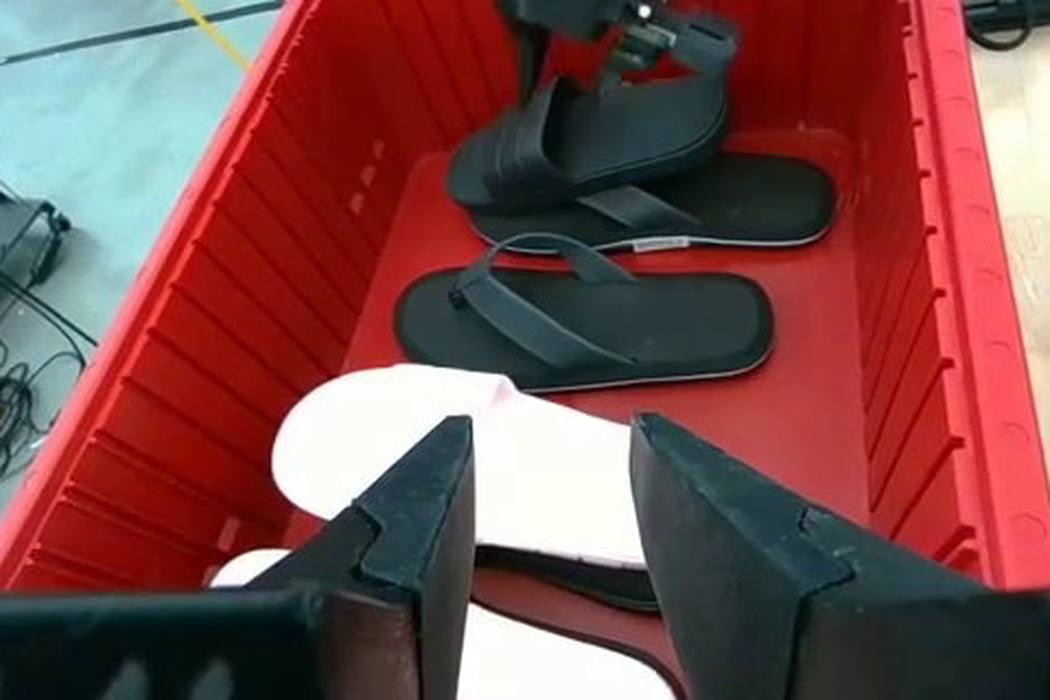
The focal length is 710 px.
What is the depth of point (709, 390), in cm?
49.1
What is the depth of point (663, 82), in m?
0.546
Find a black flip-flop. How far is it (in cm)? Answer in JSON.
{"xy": [596, 327], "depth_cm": 53.2}
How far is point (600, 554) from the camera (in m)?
0.392
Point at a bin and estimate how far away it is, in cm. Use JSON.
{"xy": [226, 318], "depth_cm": 48.1}
